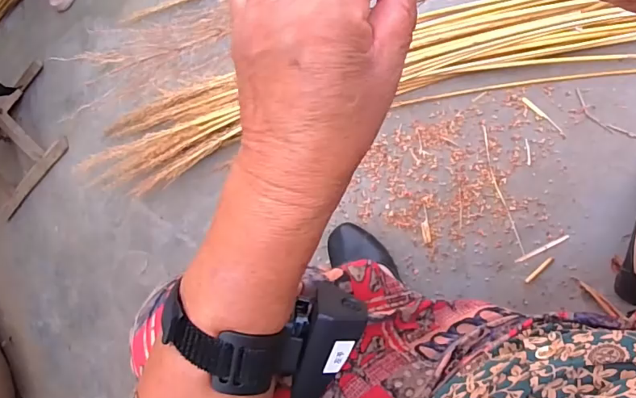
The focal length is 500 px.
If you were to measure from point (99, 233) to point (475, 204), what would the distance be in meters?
0.702

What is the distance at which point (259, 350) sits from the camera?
0.772 feet

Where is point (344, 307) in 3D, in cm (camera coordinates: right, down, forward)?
(1.4, 5.8, 26.5)

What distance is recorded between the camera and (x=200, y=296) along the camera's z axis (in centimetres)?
22.9

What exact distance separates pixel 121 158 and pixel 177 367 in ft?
2.168

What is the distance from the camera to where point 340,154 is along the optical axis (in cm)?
20.4

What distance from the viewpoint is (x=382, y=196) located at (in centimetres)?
70.6

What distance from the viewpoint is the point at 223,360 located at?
22.9 centimetres

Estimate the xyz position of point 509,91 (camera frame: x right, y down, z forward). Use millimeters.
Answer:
(259, -153, 642)

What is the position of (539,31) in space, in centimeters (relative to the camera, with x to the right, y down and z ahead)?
(29.3, -23.7, 60.9)

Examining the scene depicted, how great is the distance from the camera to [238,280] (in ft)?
0.725

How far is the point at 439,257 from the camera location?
0.679 m

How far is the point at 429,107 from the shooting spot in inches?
26.79

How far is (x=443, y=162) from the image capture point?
674 millimetres
